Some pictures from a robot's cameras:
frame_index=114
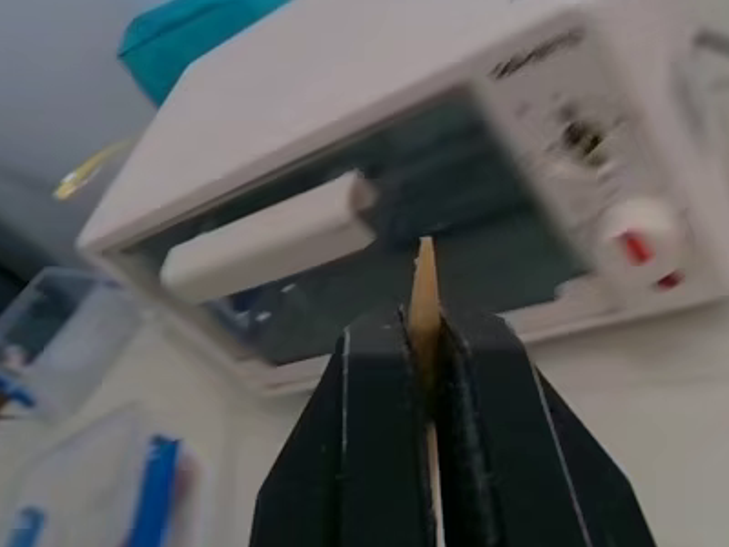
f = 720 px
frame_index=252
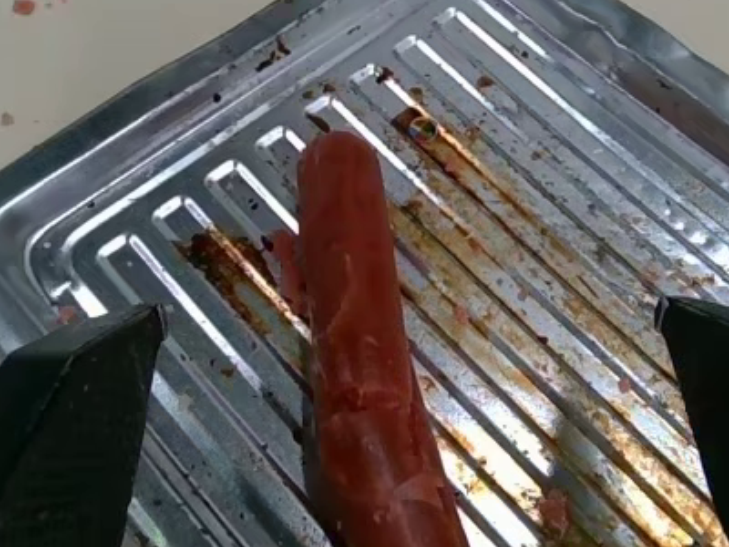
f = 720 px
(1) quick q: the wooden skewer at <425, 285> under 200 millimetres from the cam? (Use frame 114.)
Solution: Yes.
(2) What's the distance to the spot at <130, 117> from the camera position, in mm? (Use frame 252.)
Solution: 143 millimetres.
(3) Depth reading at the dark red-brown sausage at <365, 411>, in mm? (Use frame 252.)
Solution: 110 millimetres.
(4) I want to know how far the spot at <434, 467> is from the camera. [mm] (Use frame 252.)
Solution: 110 millimetres.
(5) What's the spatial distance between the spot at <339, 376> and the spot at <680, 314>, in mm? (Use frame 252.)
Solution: 51 millimetres.
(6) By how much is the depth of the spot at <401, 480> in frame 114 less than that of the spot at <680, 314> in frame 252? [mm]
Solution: 33 millimetres.
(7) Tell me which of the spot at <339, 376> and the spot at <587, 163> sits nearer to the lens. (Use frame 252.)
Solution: The spot at <339, 376>.
